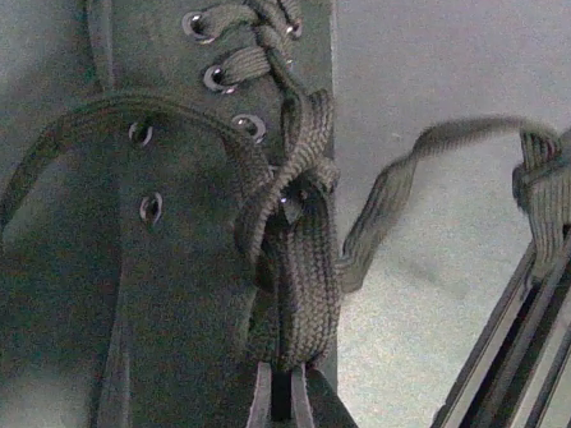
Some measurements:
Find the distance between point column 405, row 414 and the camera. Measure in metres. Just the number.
0.210
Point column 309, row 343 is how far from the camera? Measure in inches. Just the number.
3.5
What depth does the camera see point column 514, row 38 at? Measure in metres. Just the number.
0.312
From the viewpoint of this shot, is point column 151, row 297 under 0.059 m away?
nope
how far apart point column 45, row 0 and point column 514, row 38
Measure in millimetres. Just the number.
270
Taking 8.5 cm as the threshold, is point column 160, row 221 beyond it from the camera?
yep
